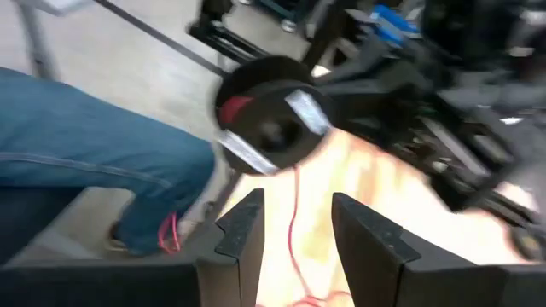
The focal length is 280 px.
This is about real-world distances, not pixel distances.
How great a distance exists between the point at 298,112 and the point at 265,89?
0.022 meters

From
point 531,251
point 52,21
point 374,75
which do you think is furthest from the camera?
point 52,21

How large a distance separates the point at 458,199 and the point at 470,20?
10.1cm

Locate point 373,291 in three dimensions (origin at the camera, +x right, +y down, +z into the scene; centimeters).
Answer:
(2.6, 3.6, 7.2)

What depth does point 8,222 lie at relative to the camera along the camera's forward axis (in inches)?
19.98

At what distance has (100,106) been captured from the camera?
0.555 meters

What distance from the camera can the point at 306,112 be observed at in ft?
0.519

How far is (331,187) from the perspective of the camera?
1.752 ft

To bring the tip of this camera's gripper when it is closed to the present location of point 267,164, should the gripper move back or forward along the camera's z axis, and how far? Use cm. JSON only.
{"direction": "forward", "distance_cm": 5.5}

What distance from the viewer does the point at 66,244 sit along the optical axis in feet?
2.908

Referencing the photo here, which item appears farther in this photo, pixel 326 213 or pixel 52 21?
pixel 52 21

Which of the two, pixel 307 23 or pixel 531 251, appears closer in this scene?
pixel 531 251

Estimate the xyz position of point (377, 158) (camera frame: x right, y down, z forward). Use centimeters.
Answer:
(23.9, 0.8, 64.0)

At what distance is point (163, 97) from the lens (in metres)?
1.469

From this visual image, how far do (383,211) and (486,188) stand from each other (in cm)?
43.2

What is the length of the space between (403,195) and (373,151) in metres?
0.120

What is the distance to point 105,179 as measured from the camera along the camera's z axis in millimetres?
534

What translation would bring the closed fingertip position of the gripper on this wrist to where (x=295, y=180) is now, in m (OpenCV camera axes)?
(0.029, 0.029, 0.401)

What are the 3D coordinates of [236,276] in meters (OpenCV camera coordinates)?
(-0.008, 0.025, 0.057)

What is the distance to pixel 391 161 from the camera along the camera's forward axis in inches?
25.71

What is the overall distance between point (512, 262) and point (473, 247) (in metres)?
0.110

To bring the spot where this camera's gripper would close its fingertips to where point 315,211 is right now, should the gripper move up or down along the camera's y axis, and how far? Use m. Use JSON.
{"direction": "down", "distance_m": 0.082}

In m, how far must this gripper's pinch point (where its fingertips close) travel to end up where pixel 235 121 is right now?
0.058

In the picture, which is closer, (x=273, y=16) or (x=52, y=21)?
(x=52, y=21)

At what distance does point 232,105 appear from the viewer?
152mm

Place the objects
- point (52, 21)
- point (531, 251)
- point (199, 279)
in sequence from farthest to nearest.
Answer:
point (52, 21)
point (531, 251)
point (199, 279)

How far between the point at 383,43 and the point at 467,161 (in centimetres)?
9.6
